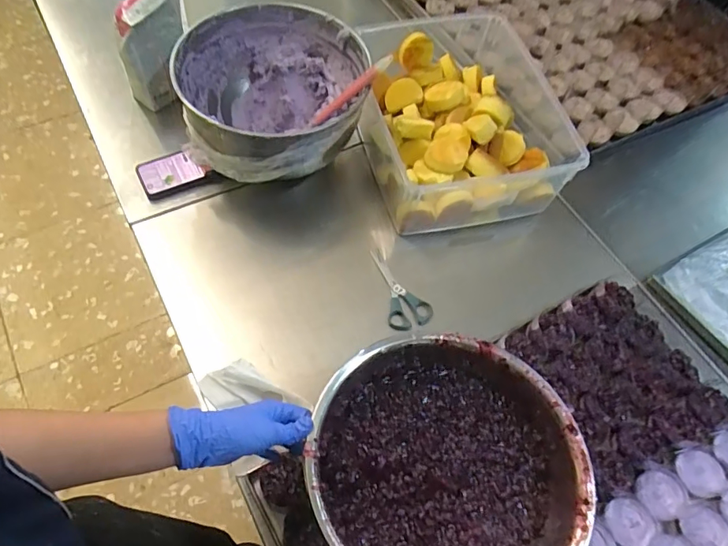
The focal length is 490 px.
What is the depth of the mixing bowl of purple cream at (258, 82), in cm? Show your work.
Edge pixels: (173, 89), (369, 89)
Actual size across the line of sight ≈ 31.8 cm
Size in pixels = 369 − 173 = 196 px
Distance from the camera = focal length × actual size / size in pixels = 490 × 31.8 / 196 = 79.5 cm
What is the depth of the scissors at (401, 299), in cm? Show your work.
Edge pixels: (376, 251), (396, 331)
Actual size across the line of sight ≈ 12.6 cm
Size in pixels = √((396 − 376)² + (331 − 251)²) = 82 px
Distance from the camera = focal length × actual size / size in pixels = 490 × 12.6 / 82 = 75.3 cm
